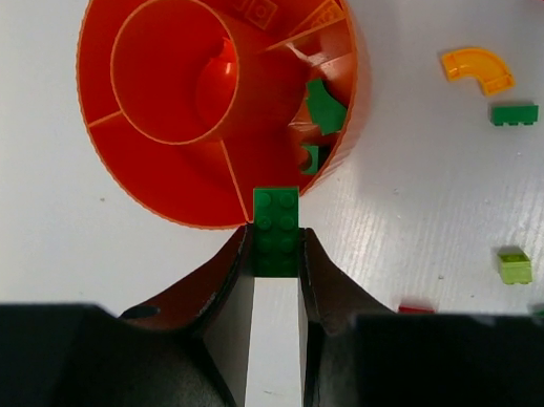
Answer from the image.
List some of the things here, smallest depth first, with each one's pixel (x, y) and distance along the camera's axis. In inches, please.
1. lime green toy brick: [274, 253]; 5.6 in
2. lime green toy brick: [314, 151]; 8.7 in
3. lime green toy brick: [327, 112]; 9.1 in
4. orange curved toy brick: [494, 76]; 9.3 in
5. lime green toy brick: [515, 268]; 9.5 in

